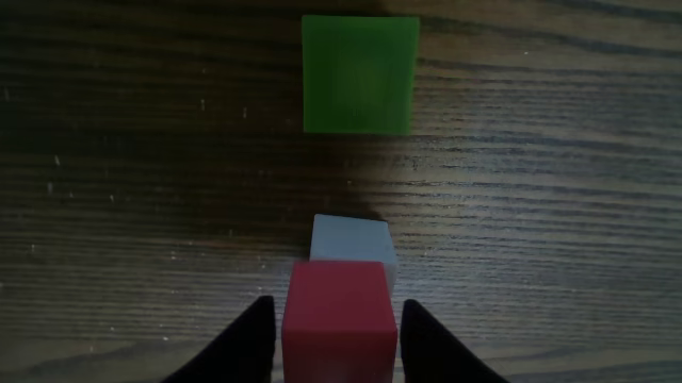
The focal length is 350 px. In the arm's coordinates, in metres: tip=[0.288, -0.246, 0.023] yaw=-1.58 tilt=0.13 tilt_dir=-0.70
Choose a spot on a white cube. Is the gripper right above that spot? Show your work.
White cube: pixel (354, 244)
Where the gripper would land: (332, 256)
Error right in the picture ~ 0.006 m
Error up in the picture ~ 0.016 m
Picture right, in the arm's axes = (cos(yaw), sin(yaw)) = (cos(-1.58), sin(-1.58)) = (-0.009, -1.000)
Picture up, in the arm's axes = (-sin(yaw), cos(yaw)) = (1.000, -0.009)
Move = error right * picture right + error up * picture up = 0.006 * (-0.009, -1.000) + 0.016 * (1.000, -0.009) = (0.016, -0.006) m
Goal = tip + move = (0.288, -0.246) + (0.016, -0.006) = (0.304, -0.252) m
Length of the move = sqrt(0.016**2 + (-0.006)**2) = 0.017 m
Lined up (within 0.02 m)? 0.017 < 0.02, so yes
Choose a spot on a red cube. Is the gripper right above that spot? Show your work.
Red cube: pixel (340, 326)
Where the gripper would land: (332, 256)
Error right in the picture ~ 0.001 m
Error up in the picture ~ 0.015 m (measured in the arm's xy plane; from this camera angle, the point appears below the landing spot)
Picture right, in the arm's axes = (cos(yaw), sin(yaw)) = (cos(-1.58), sin(-1.58)) = (-0.009, -1.000)
Picture up, in the arm's axes = (-sin(yaw), cos(yaw)) = (1.000, -0.009)
Move = error right * picture right + error up * picture up = 0.001 * (-0.009, -1.000) + 0.015 * (1.000, -0.009) = (0.015, -0.001) m
Goal = tip + move = (0.288, -0.246) + (0.015, -0.001) = (0.303, -0.247) m
Length of the move = sqrt(0.015**2 + (-0.001)**2) = 0.015 m
Lined up (within 0.02 m)? 0.015 < 0.02, so yes
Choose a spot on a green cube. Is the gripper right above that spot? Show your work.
Green cube: pixel (358, 72)
Where the gripper would land: (332, 256)
Error right in the picture ~ 0.005 m
Error up in the picture ~ 0.066 m
Picture right, in the arm's axes = (cos(yaw), sin(yaw)) = (cos(-1.58), sin(-1.58)) = (-0.009, -1.000)
Picture up, in the arm's axes = (-sin(yaw), cos(yaw)) = (1.000, -0.009)
Move = error right * picture right + error up * picture up = 0.005 * (-0.009, -1.000) + 0.066 * (1.000, -0.009) = (0.066, -0.006) m
Goal = tip + move = (0.288, -0.246) + (0.066, -0.006) = (0.354, -0.252) m
Length of the move = sqrt(0.066**2 + (-0.006)**2) = 0.066 m
Lined up (within 0.02 m)? 0.066 >= 0.02, so no
